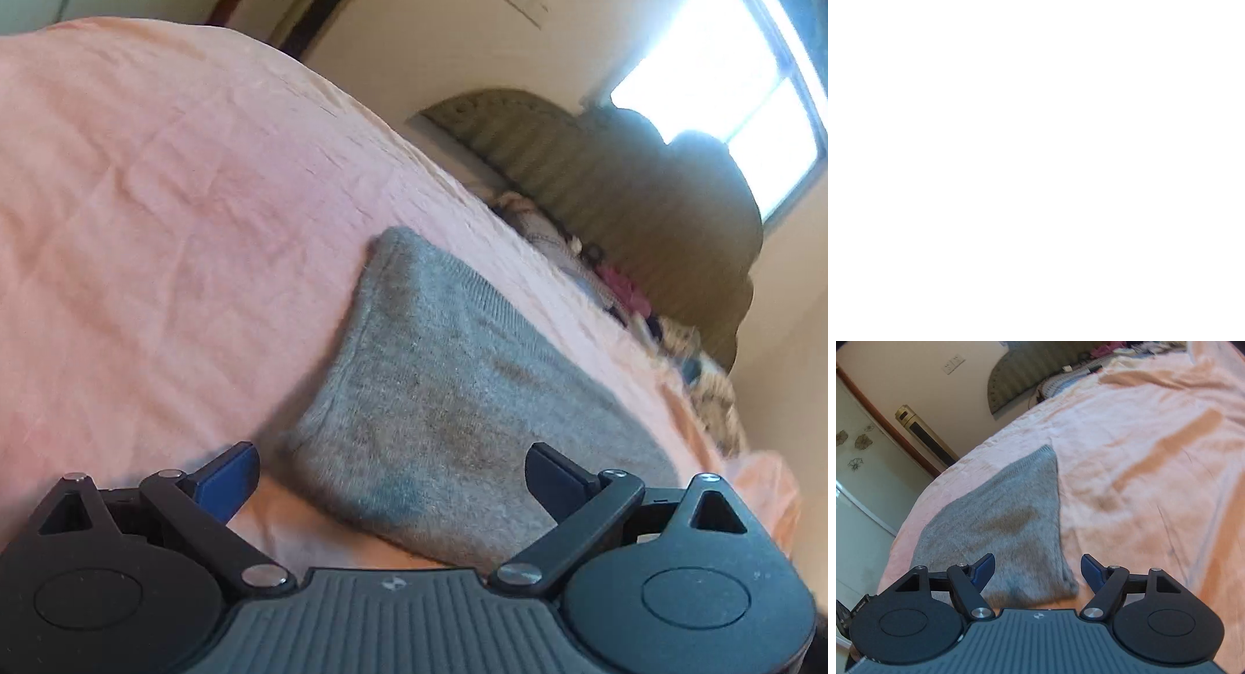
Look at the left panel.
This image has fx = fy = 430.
If I'm looking through this camera, how far away is the spot at 368,183 in centimeters? No need to be exact. Say it as you would aloud.
forty centimetres

I wonder if the olive padded headboard at 631,188 is further away from the camera than the folded grey knit garment at 446,397. (yes/no)
yes

If I'm looking through this camera, how far away is the spot at 589,240 in centimeters? No need to be exact. Say it as you would aloud.
one hundred forty-nine centimetres

How far into the scene is the spot at 601,497, counting from the camera in centimeters? No need to be exact. Say it as you would aloud.
eight centimetres

